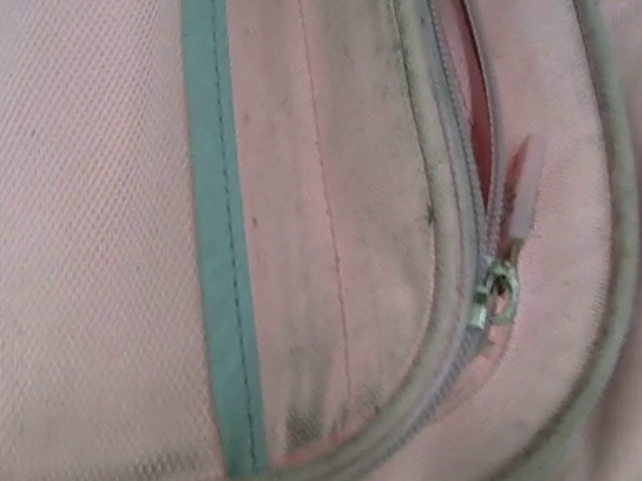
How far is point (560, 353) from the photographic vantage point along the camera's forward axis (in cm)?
12.9

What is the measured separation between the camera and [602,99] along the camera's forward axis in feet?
0.44

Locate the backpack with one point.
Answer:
[300, 216]

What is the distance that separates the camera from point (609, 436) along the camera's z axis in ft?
0.45

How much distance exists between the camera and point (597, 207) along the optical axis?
13.1 centimetres

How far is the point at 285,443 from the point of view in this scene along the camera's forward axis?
12.5 centimetres

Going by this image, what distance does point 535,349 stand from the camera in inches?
5.11
